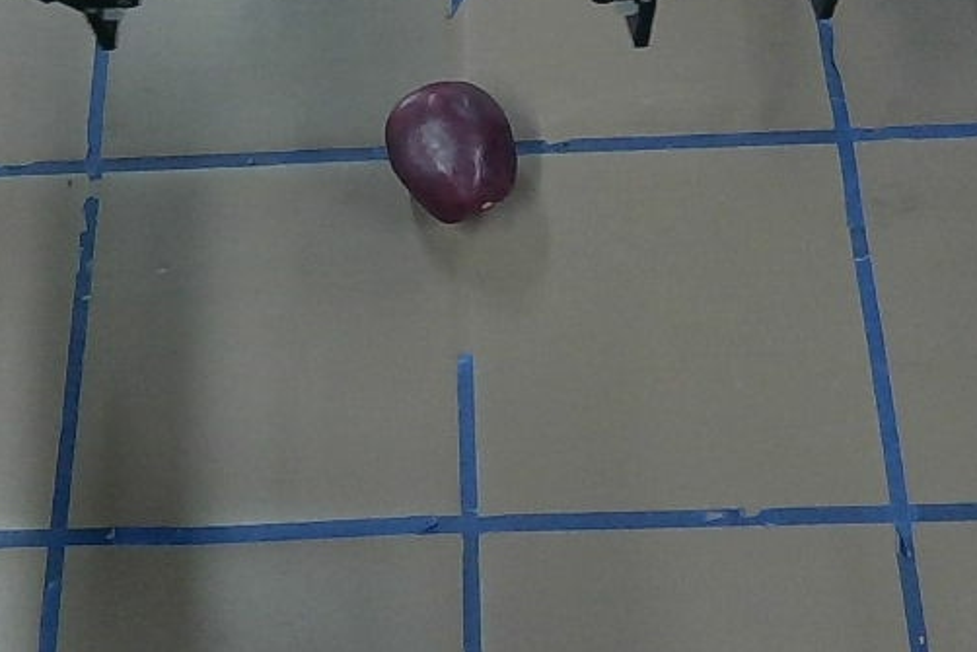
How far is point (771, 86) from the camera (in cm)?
89.6
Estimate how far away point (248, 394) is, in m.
0.827
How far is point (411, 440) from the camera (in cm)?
80.6
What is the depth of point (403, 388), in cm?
82.1
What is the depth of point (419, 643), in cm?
76.2
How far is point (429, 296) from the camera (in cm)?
84.3
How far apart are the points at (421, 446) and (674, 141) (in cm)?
25.6
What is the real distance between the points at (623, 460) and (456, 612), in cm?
13.0
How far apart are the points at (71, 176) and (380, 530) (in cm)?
31.1
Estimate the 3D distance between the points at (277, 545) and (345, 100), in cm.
29.0
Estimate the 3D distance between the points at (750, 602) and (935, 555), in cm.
10.9
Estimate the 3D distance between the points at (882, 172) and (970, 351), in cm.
12.4
